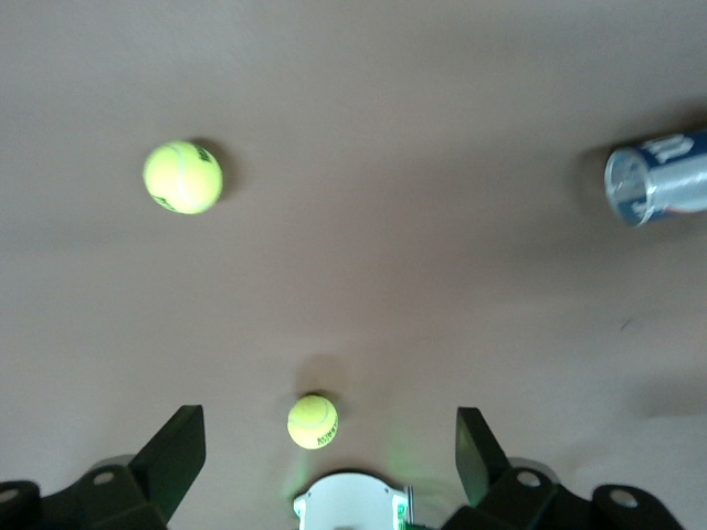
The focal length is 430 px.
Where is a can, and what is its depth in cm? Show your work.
Pixel: (661, 177)
Opposite edges: (650, 139), (668, 213)
Size in the image = √((668 - 650)² + (213 - 139)²) = 76 px
Physical size ≈ 7.3 cm
Depth = focal length · physical size / size in the image = 430 · 7.3 / 76 = 41.3 cm
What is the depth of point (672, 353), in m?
0.560
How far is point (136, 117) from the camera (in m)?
0.415
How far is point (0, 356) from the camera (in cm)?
56.4
